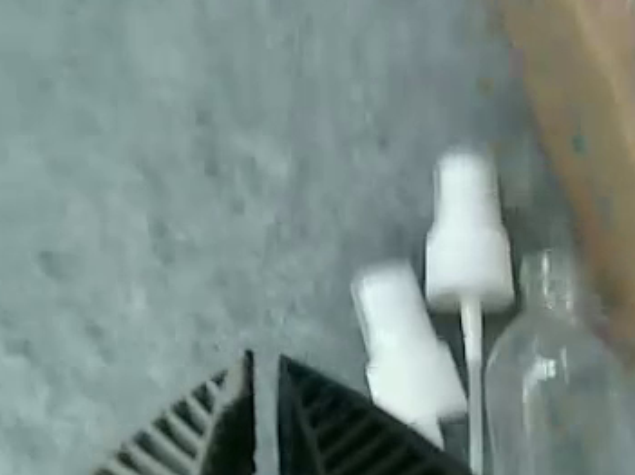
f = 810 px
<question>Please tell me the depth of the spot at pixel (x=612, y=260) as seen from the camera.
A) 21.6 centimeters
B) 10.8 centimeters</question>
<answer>A) 21.6 centimeters</answer>
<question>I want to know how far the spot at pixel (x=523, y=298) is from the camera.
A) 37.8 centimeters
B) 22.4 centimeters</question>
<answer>B) 22.4 centimeters</answer>
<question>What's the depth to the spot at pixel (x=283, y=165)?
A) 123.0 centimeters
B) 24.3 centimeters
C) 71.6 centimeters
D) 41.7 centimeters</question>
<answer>B) 24.3 centimeters</answer>
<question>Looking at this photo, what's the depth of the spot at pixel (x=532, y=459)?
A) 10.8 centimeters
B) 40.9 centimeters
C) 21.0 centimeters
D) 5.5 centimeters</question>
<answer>C) 21.0 centimeters</answer>
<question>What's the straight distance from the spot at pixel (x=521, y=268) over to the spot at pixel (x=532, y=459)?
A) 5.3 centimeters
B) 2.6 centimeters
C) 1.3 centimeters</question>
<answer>A) 5.3 centimeters</answer>
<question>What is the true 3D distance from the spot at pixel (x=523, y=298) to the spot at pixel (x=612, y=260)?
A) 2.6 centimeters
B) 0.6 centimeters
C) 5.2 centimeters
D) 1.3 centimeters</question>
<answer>A) 2.6 centimeters</answer>
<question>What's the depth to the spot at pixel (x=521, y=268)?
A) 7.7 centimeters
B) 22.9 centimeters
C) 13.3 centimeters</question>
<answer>B) 22.9 centimeters</answer>
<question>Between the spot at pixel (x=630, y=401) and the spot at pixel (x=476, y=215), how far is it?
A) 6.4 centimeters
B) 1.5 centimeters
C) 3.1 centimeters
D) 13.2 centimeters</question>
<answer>A) 6.4 centimeters</answer>
